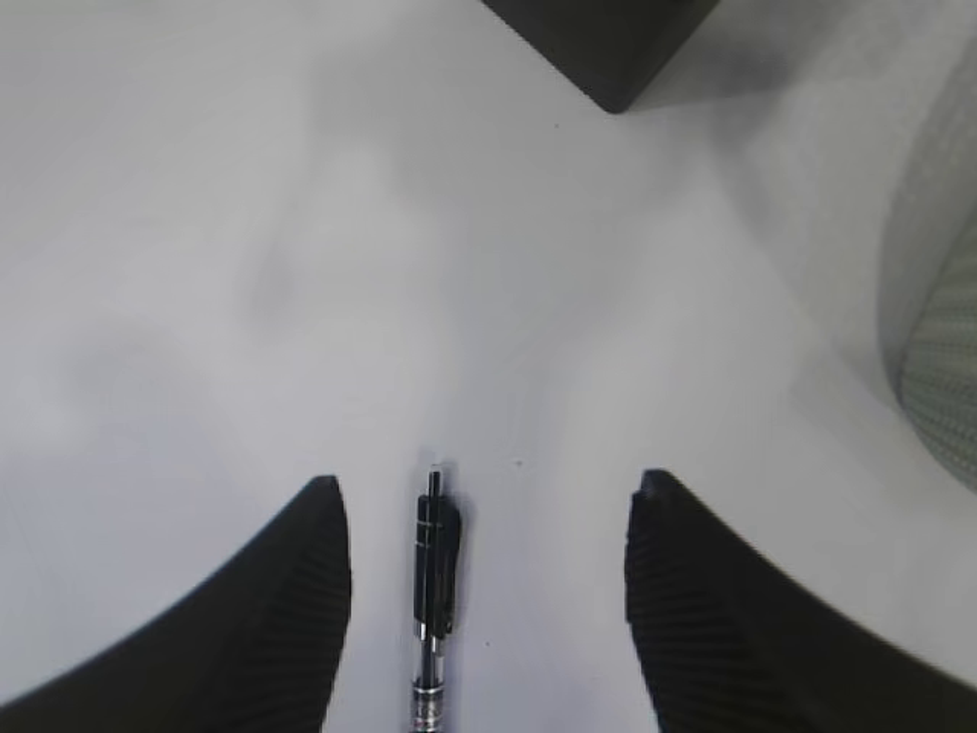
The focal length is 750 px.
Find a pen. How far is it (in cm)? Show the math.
Location: (438, 518)
Edges: (414, 599), (453, 601)
Apparent size = sqrt((453 - 414)^2 + (601 - 599)^2) = 39 px
True size ≈ 1.4 cm
Depth = focal length * true size / apparent size = 750 * 1.4 / 39 = 26.9 cm
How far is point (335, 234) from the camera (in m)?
0.272
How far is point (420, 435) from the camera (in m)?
0.273
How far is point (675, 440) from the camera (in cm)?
26.9
